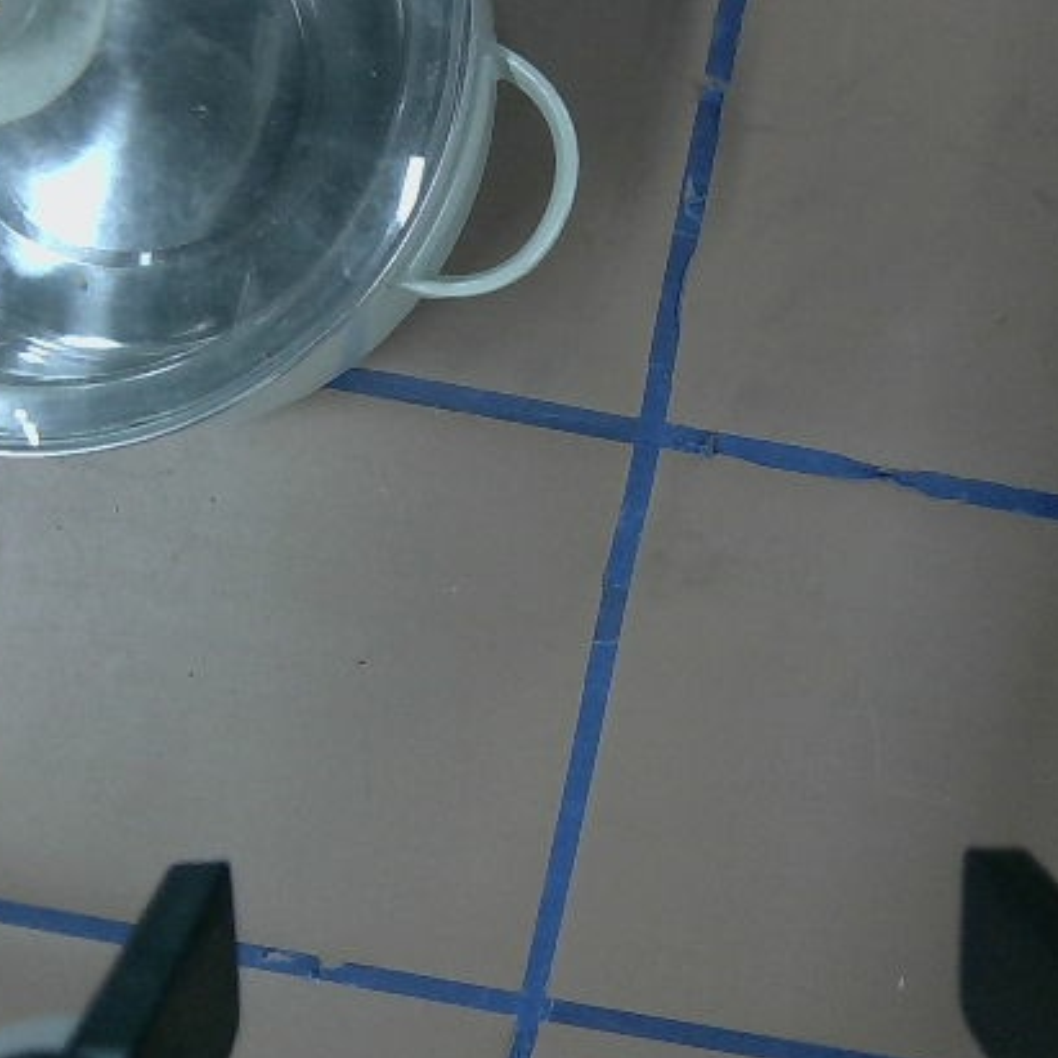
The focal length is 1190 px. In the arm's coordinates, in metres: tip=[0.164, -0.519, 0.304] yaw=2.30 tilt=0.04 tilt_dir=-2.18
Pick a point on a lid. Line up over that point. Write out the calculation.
Lid: at (81, 271)
Spot straight below the gripper: (544, 558)
Offset right in the image ≈ -0.156 m
Offset up in the image ≈ 0.110 m
Image right, in the arm's axes = (cos(yaw), sin(yaw)) = (cos(2.30), sin(2.30)) = (-0.666, 0.746)
Image up, in the arm's axes = (-sin(yaw), cos(yaw)) = (-0.746, -0.666)
Move = offset right × image right + offset up × image up = -0.156 × (-0.666, 0.746) + 0.110 × (-0.746, -0.666) = (0.022, -0.190) m
Target = tip + move = (0.164, -0.519) + (0.022, -0.190) = (0.186, -0.709) m
Distance to move = √(0.022² + (-0.190)²) = 0.191 m
Lined up before the move (within 0.02 m)? 0.191 ≥ 0.02, so no
